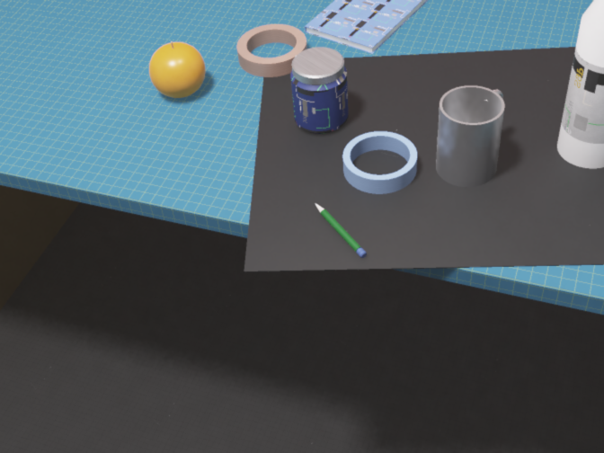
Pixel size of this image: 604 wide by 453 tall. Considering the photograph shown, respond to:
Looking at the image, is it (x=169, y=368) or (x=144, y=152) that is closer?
(x=144, y=152)

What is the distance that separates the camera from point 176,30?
1372 millimetres

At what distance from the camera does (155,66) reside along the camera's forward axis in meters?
1.198

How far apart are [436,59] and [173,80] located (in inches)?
15.24

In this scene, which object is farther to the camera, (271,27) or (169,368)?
(169,368)

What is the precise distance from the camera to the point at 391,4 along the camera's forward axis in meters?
1.358

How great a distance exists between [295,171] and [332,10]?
0.371 metres

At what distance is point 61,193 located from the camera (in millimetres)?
1140

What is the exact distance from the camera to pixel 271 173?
1.111 metres

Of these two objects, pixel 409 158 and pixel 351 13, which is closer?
pixel 409 158

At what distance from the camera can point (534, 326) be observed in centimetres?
169.6

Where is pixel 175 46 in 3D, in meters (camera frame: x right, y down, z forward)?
(-0.180, -0.256, 1.204)

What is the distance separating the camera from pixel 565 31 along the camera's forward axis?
1.289 metres

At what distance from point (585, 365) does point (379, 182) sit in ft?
2.571

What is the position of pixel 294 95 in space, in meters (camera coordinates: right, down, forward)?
(-0.010, -0.174, 1.134)

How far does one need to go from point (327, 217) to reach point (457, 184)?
6.71 inches

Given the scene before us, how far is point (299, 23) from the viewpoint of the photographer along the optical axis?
135.8 cm
